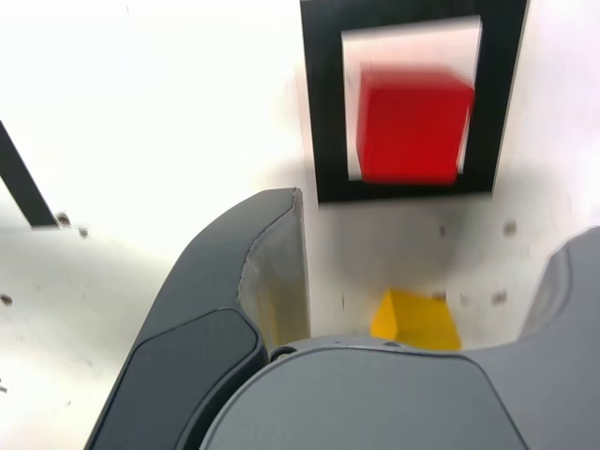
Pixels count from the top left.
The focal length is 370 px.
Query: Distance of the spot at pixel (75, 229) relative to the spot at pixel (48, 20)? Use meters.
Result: Around 0.12 metres.
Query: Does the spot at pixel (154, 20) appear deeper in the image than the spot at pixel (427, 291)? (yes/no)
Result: No.
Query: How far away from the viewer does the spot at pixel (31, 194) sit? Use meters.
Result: Around 0.23 metres.
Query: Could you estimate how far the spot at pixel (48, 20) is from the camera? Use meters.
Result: Around 0.17 metres.
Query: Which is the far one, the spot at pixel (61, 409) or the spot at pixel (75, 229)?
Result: The spot at pixel (61, 409).
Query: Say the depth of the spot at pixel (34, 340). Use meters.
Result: Around 0.30 metres.
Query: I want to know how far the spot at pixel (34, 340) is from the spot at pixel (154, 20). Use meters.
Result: Around 0.28 metres.
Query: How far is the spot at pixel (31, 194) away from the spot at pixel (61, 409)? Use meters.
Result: Around 0.25 metres.
